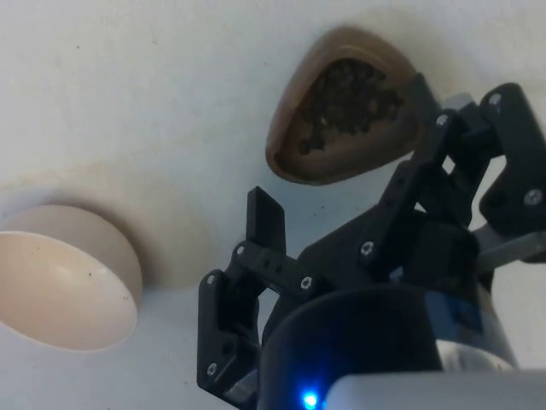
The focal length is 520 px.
d(the beans at (348, 107), pixel (60, 40)) = 16.0 centimetres
pixel (11, 256) farther than pixel (426, 61) by = 11.1 centimetres
pixel (404, 79) to pixel (95, 366) dist = 40.1 centimetres
pixel (438, 45) depth (from camera) = 25.8 centimetres
viewer distance to the beans at (348, 107) = 28.0 centimetres
